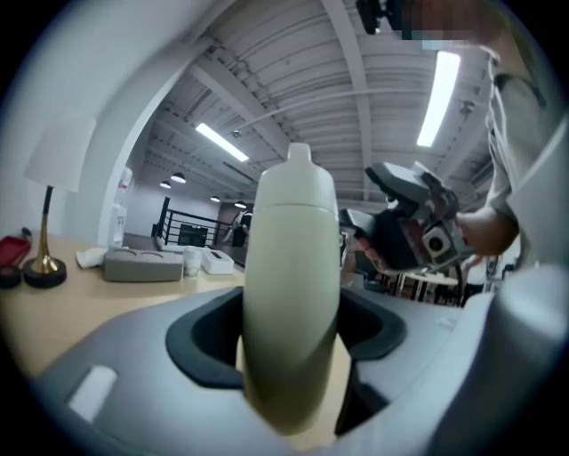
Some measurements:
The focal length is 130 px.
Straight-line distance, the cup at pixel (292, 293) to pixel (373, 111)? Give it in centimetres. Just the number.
241
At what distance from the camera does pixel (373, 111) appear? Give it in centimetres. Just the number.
137
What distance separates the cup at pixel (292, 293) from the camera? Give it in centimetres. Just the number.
6
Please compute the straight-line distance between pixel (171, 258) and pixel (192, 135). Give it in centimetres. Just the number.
346
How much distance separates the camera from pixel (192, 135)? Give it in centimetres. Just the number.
243
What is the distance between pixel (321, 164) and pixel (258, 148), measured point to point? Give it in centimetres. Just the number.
162
